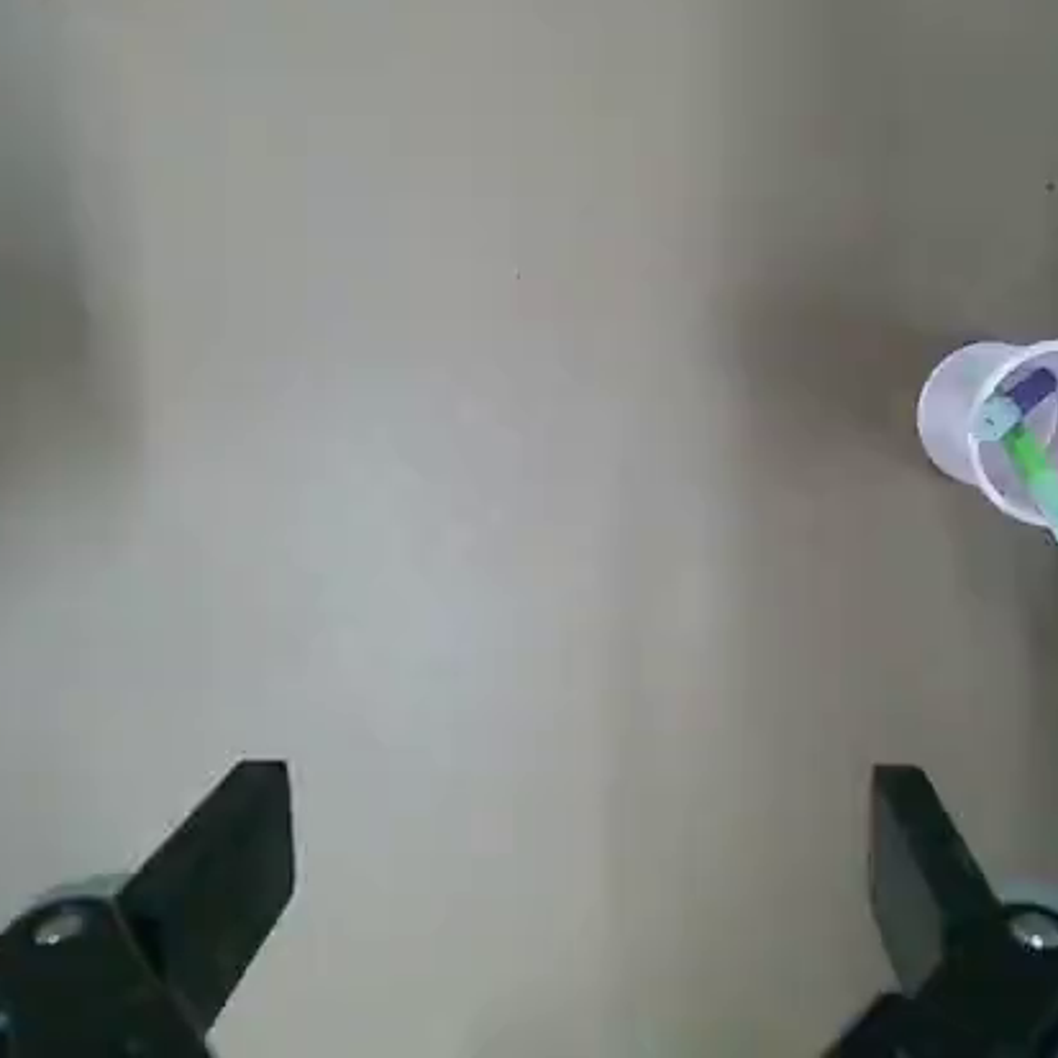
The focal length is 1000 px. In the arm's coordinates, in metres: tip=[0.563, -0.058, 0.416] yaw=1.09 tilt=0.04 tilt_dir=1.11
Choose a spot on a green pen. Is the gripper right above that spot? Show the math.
Green pen: at (1043, 482)
Where the gripper would land: (610, 454)
Offset right in the picture ≈ 0.209 m
Offset up in the picture ≈ -0.004 m
Picture right, in the arm's axes = (cos(yaw), sin(yaw)) = (cos(1.09), sin(1.09)) = (0.462, 0.887)
Picture up, in the arm's axes = (-sin(yaw), cos(yaw)) = (-0.887, 0.462)
Move = offset right × picture right + offset up × picture up = 0.209 × (0.462, 0.887) + (-0.004) × (-0.887, 0.462) = (0.100, 0.184) m
Goal = tip + move = (0.563, -0.058) + (0.100, 0.184) = (0.663, 0.126) m
Length of the move = √(0.100² + 0.184²) = 0.209 m
Lined up (within 0.02 m)? 0.209 ≥ 0.02, so no
